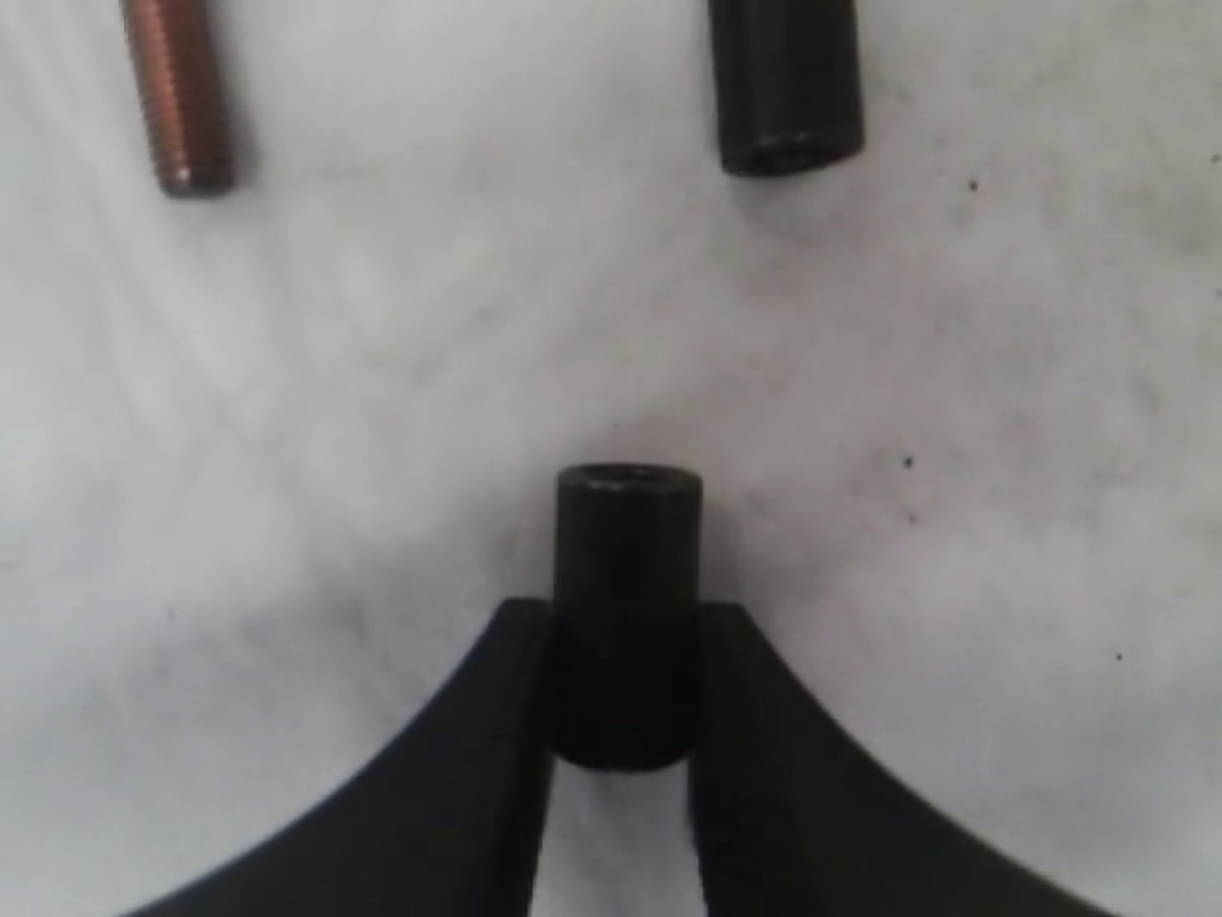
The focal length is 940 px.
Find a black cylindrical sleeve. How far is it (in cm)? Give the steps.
Location: (629, 612)
Opposite edges: (551, 615), (695, 618)
Size in the image = √((695 − 551)² + (618 − 615)²) = 144 px
Actual size ≈ 1.7 cm
Depth = focal length × actual size / size in the image = 940 × 1.7 / 144 = 11.1 cm
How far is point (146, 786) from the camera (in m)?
0.124
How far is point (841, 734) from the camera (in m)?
0.086
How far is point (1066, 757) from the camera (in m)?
0.131
